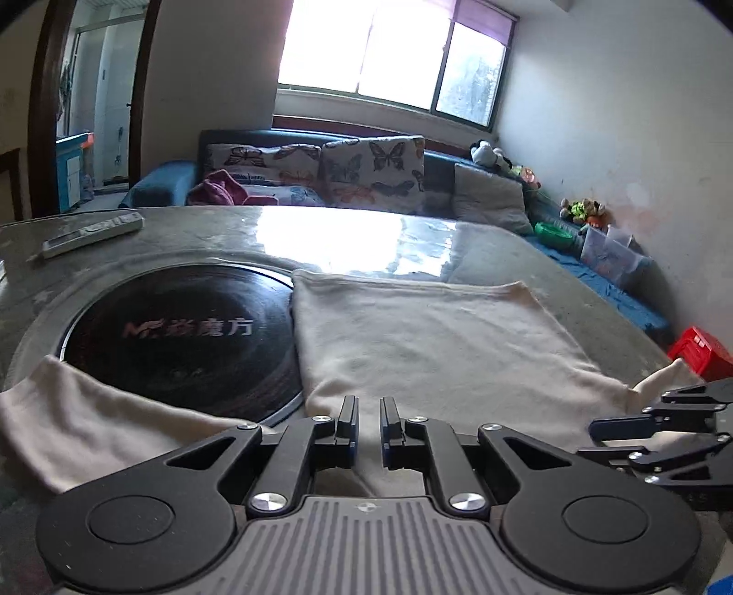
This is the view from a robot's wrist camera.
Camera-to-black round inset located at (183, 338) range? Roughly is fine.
24 cm

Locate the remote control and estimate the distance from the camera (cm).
(92, 231), 33 cm

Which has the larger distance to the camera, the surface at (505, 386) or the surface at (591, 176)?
the surface at (591, 176)

